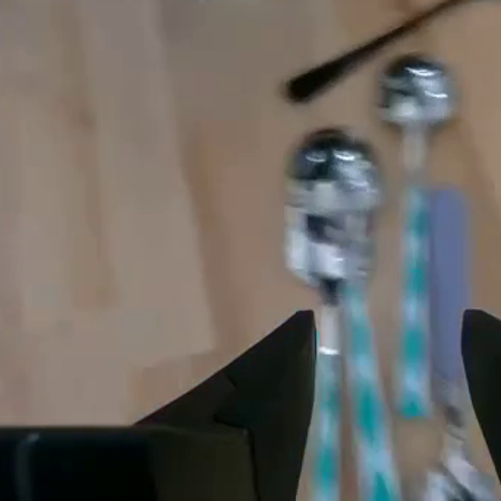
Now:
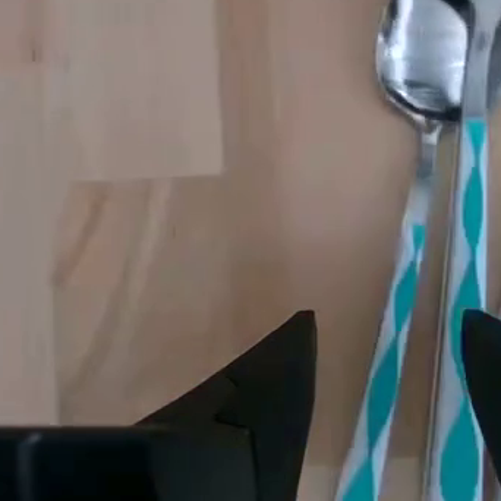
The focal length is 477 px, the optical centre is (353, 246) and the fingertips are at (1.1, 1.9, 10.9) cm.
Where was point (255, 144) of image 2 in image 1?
[228, 323]
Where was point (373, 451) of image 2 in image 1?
out of view
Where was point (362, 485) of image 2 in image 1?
out of view
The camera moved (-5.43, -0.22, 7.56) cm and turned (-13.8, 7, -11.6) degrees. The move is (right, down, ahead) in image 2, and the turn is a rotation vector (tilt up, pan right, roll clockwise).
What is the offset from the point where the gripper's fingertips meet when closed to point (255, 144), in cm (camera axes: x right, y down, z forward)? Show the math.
In image 1: (228, 323)
Lens distortion: small
Corrected for the turn = (228, 323) rotated by (13.8, -7, 11.6) degrees = (162, 175)
Disparity in x = 162 - 255 = -93 px
Pixels from centre = 162 - 353 = -191 px
Depth = (focal length * move right - pixels from centre * move ahead) / disparity = (477 * (-5.43) - (-191) * 7.56) / (-93) = (-2590.11 - (-1443.96)) / (-93) = -1146.15 / (-93) = 12.3 cm
Right of the camera = (x - centre x) * depth / focal length = (255 - 353) * 12.3 / 477 = -2.5 cm
Down from the camera = (y - centre y) * depth / focal length = (144 - 246) * 12.3 / 477 = -2.6 cm
From the fingertips = (right, down, depth) - fingertips = (-2.5, -2.6, 12.3) - (1.1, 1.9, 10.9) = (-3.6, -4.5, 1.4) cm
Between the fingers? no
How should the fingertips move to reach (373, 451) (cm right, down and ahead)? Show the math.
In image 1: out of view, so can't triangulate
Depth by eye ≈ 12.2 cm
Right of the camera = (x - centre x) * depth / focal length = (373 - 353) * 12.2 / 477 = 0.5 cm
Down from the camera = (y - centre y) * depth / focal length = (451 - 246) * 12.2 / 477 = 5.2 cm
From the fingertips = (right, down, depth) - fingertips = (0.5, 5.2, 12.2) - (1.1, 1.9, 10.9) = (-0.6, 3.3, 1.3) cm
Between the fingers? no
